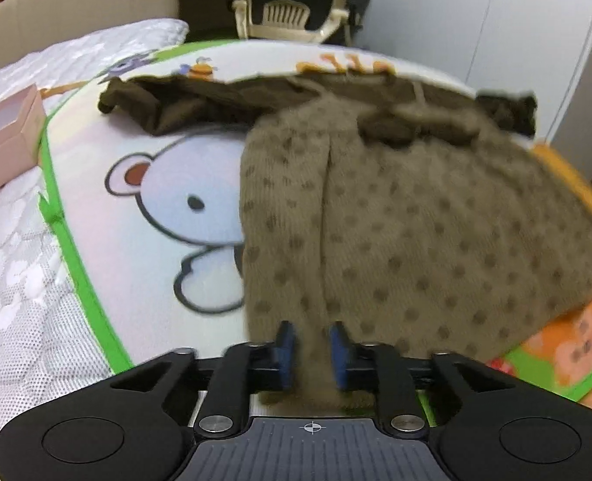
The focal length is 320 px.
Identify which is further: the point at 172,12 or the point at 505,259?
the point at 172,12

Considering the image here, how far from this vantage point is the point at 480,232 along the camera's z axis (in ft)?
0.740

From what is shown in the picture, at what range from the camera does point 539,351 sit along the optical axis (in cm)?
17.3

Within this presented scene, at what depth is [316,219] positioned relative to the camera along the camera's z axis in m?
0.218

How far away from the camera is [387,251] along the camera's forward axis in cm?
20.9

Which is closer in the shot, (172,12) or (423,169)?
(423,169)

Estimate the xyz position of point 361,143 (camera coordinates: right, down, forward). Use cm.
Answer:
(6.1, -9.3, 29.9)

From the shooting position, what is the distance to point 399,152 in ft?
0.979

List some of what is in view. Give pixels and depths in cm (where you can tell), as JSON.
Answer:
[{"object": "brown polka-dot dress", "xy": [419, 233], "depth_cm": 22.1}, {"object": "bed", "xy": [15, 303]}]

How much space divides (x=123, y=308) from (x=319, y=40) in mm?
1189

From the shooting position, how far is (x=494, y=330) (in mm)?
180

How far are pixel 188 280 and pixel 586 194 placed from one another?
501 mm

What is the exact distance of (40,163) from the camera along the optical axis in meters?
0.288

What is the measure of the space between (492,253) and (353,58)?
0.438 m

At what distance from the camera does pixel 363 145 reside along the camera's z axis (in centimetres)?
29.7

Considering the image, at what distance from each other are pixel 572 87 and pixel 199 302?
956 millimetres

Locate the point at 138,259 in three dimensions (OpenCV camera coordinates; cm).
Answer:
(-10.8, 1.3, 20.7)

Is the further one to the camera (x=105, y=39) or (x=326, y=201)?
(x=105, y=39)
